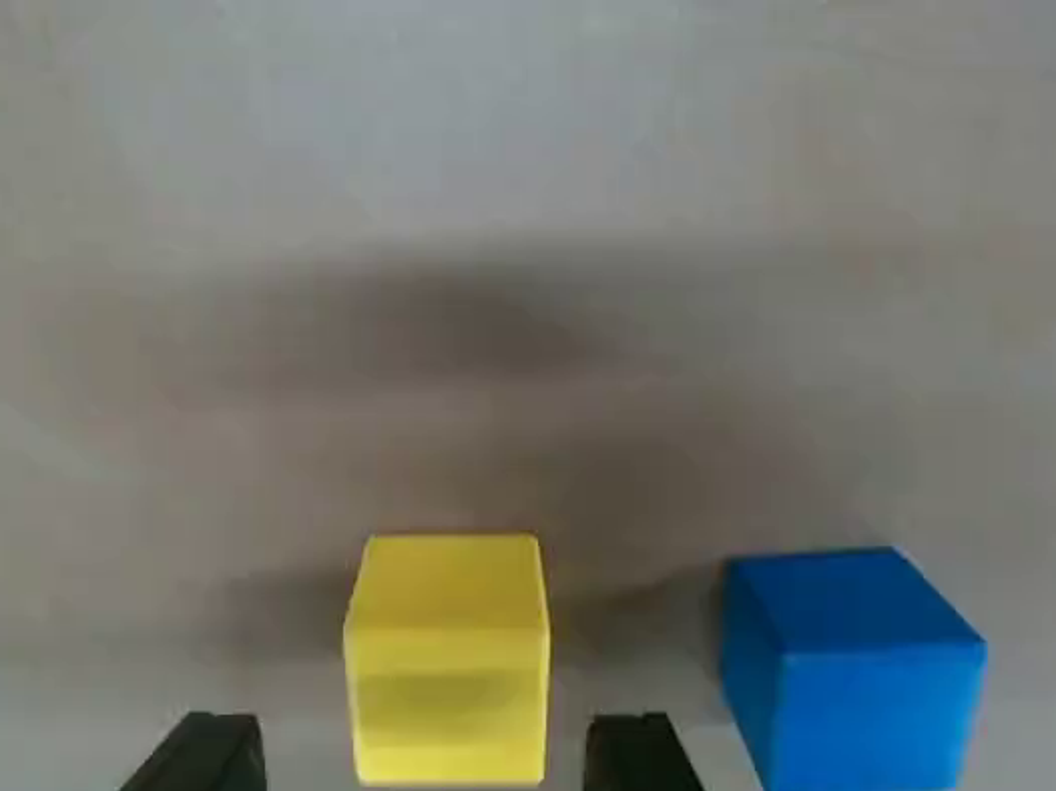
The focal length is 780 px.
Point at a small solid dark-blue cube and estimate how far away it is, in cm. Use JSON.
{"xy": [850, 663], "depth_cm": 18.3}
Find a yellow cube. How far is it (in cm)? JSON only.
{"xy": [448, 621], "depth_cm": 18.3}
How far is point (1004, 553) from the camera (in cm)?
22.7
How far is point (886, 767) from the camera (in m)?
0.195
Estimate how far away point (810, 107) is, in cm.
17.8
